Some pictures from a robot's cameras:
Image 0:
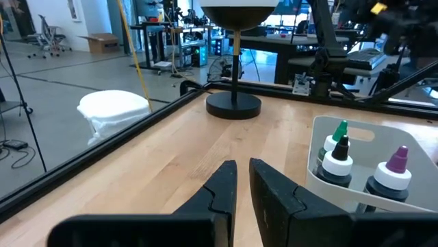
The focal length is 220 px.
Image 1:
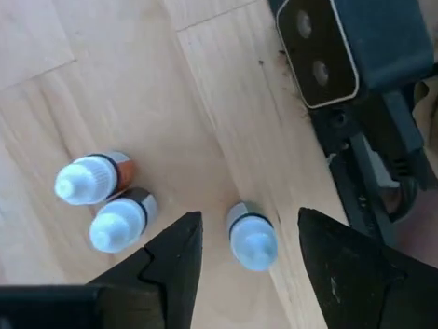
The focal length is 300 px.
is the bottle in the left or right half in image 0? Right
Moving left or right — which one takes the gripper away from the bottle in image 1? Right
